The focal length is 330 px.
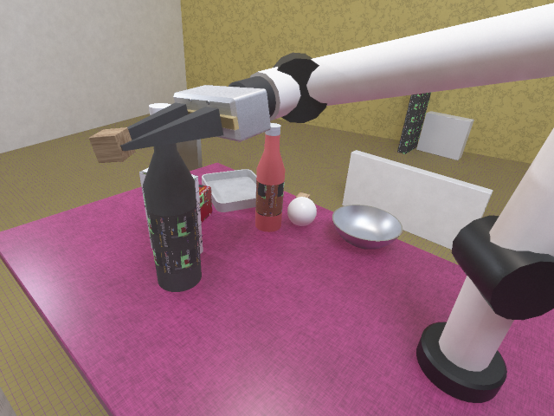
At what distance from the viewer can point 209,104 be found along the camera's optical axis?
0.349 metres

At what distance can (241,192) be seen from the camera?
2.932 feet

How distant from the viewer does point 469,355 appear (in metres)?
0.414

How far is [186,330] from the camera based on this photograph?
1.629 feet

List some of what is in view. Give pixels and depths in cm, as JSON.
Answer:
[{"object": "tray", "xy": [232, 189], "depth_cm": 90.9}, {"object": "bottle", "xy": [270, 184], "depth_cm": 68.3}, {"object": "bowl", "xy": [366, 226], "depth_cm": 76.6}]

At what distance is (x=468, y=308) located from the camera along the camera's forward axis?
0.397 meters

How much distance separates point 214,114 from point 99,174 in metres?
2.580

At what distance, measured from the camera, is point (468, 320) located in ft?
1.310

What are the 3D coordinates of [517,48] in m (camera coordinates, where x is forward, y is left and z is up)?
(0.296, -0.214, 0.141)

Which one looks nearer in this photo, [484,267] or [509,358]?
[484,267]

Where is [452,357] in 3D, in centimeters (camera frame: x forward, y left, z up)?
(43.1, -22.7, -19.4)

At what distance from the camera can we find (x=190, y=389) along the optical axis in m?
0.419

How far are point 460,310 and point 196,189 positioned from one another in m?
0.441

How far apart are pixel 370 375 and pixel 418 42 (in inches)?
16.18

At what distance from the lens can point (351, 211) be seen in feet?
2.533

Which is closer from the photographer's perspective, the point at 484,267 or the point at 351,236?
the point at 484,267

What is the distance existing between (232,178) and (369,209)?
1.338 feet

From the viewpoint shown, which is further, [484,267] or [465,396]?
[465,396]
